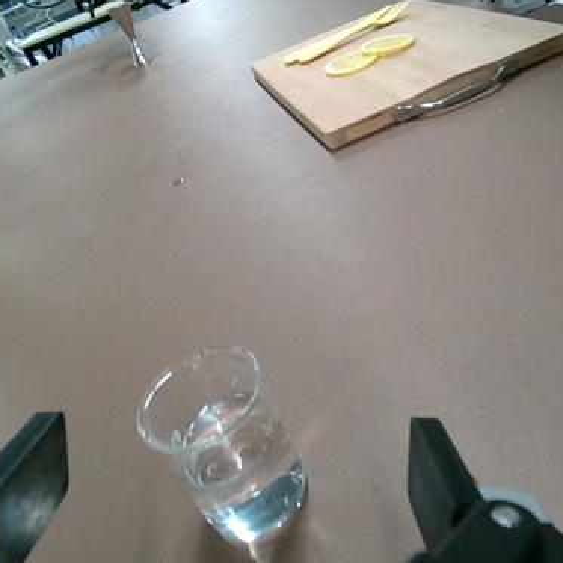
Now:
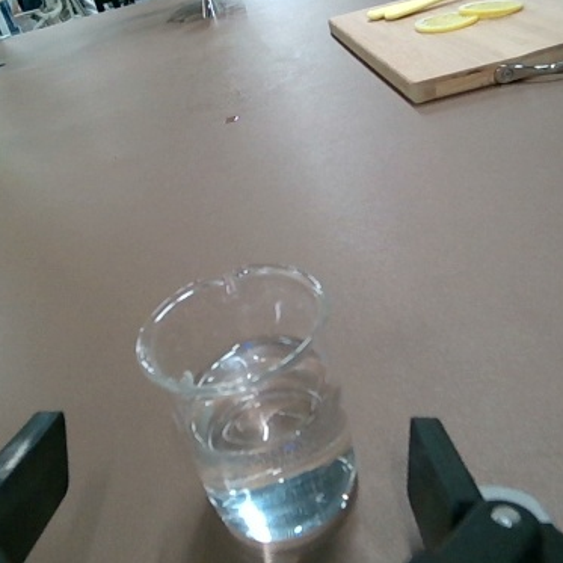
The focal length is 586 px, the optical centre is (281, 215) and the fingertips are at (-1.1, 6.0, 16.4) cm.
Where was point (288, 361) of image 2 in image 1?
[246, 411]
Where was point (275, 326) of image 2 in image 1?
[230, 387]
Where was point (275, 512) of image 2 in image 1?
[252, 518]
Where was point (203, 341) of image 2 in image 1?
[182, 408]
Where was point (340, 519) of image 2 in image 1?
[298, 515]
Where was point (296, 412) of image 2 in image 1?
[257, 444]
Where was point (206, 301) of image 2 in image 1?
[180, 378]
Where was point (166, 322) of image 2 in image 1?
[154, 402]
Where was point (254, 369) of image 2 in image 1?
[221, 420]
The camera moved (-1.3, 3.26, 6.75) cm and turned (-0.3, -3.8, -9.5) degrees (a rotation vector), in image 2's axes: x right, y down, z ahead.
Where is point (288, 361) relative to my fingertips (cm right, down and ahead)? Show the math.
In image 1: (246, 411)
Lens distortion: small
Without the rotation = (246, 411) rotated by (0.3, 3.8, 9.5) degrees = (253, 402)
Disparity in y = 402 − 361 = 41 px
Pixels from centre = 402 − 215 = 187 px
Depth = (focal length × move down − pixels from centre × move ahead) / disparity = (586 × 3.26 − 187 × 6.75) / 41 = (1910.36 − 1262.25) / 41 = 648.11 / 41 = 15.8 cm
Right of the camera = (x − centre x) × depth / focal length = (288 − 281) × 15.8 / 586 = 0.2 cm
Down from the camera = (y − centre y) × depth / focal length = (361 − 215) × 15.8 / 586 = 3.9 cm
From the fingertips = (right, down, depth) − fingertips = (0.2, 3.9, 15.8) − (-1.1, 6.0, 16.4) = (1.3, -2.1, -0.6) cm
Would closing now pinch that exact spot? no
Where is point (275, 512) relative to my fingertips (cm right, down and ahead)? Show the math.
In image 1: (252, 518)
Lens distortion: small
Without the rotation = (252, 518) rotated by (0.3, 3.8, 9.5) degrees = (242, 507)
Disparity in x = 242 − 275 = -33 px
Pixels from centre = 242 − 281 = -39 px
Depth = (focal length × move right − pixels from centre × move ahead) / disparity = (586 × (-1.3) − (-39) × 6.75) / (-33) = (-761.8 − (-263.25)) / (-33) = -498.55 / (-33) = 15.1 cm
Right of the camera = (x − centre x) × depth / focal length = (275 − 281) × 15.1 / 586 = -0.2 cm
Down from the camera = (y − centre y) × depth / focal length = (512 − 215) × 15.1 / 586 = 7.7 cm
From the fingertips = (right, down, depth) − fingertips = (-0.2, 7.7, 15.1) − (-1.1, 6.0, 16.4) = (0.9, 1.7, -1.3) cm
Would closing now pinch that exact spot? maybe
